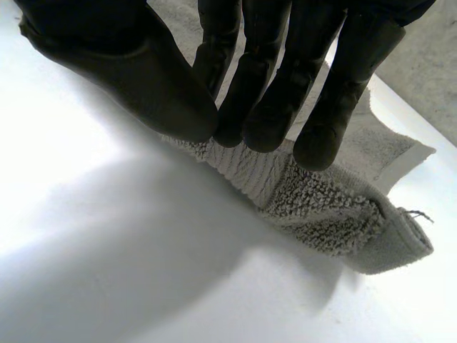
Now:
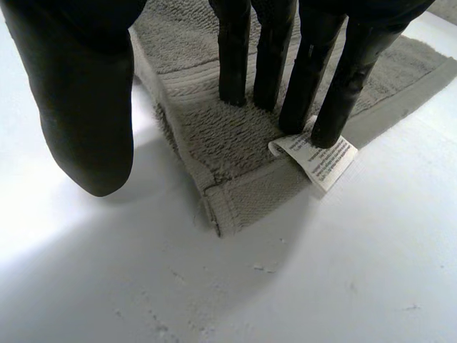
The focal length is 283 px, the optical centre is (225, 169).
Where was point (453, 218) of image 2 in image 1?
out of view
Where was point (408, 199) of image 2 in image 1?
out of view
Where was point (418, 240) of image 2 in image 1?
out of view
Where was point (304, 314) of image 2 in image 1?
out of view
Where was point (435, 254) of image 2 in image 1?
out of view
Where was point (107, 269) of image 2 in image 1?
out of view
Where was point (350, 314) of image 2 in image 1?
out of view
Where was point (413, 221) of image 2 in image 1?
out of view
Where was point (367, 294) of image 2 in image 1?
out of view
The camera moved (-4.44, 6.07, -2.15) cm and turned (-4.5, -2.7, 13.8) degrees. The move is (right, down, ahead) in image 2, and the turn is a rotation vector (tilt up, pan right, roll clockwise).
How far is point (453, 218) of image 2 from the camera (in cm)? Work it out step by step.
In image 1: out of view, so can't triangulate
Depth by eye ~ 15.8 cm
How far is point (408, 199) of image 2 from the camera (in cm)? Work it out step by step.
In image 1: out of view, so can't triangulate
Depth by eye ~ 15.9 cm
